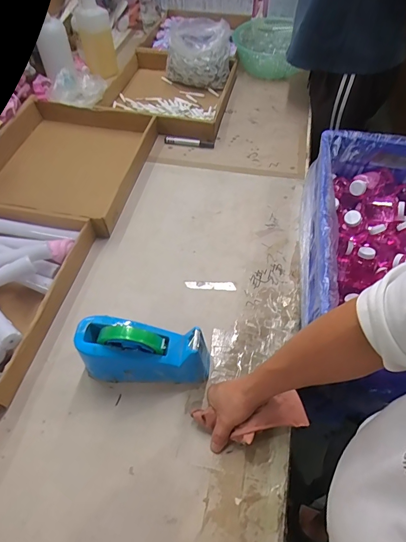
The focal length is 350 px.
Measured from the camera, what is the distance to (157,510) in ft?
1.560

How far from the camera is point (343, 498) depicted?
1.117 feet

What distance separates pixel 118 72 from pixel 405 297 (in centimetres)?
128.8

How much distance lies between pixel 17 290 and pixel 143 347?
0.330 meters

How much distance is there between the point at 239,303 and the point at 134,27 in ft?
4.769

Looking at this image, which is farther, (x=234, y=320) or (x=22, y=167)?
(x=22, y=167)

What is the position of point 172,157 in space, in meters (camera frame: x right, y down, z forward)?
(-0.083, -0.310, 0.947)

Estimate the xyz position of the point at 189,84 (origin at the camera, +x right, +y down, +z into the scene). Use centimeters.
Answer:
(-4.6, -62.0, 115.6)

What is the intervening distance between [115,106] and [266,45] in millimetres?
607

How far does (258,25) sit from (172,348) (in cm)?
129.0

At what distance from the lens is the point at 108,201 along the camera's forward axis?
797 mm

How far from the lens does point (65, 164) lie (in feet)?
3.150

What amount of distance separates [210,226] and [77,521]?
0.583 metres

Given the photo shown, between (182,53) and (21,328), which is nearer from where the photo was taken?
(21,328)

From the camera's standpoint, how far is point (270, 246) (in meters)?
0.748

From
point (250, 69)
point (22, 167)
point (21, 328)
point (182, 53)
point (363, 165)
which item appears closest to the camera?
point (21, 328)

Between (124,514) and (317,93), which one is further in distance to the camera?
(317,93)

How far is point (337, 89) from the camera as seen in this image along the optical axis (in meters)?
0.950

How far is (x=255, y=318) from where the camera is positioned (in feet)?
2.122

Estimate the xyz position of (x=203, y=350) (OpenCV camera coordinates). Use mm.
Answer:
(0, 126, 550)

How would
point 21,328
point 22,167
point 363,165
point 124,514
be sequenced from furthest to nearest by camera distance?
point 22,167 > point 363,165 > point 21,328 > point 124,514

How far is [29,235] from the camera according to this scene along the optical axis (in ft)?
2.468

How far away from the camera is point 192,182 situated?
902 millimetres
